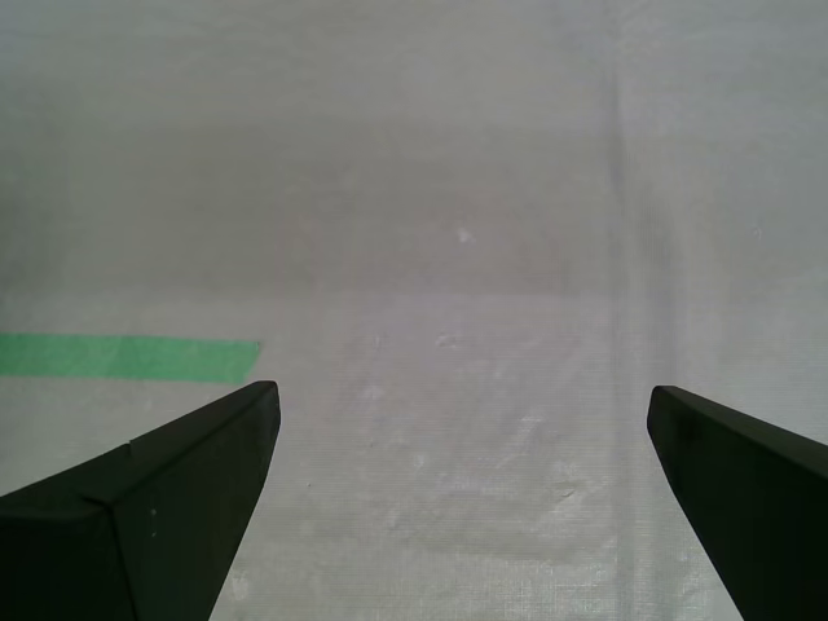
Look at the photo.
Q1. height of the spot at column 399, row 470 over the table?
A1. 0.000 metres

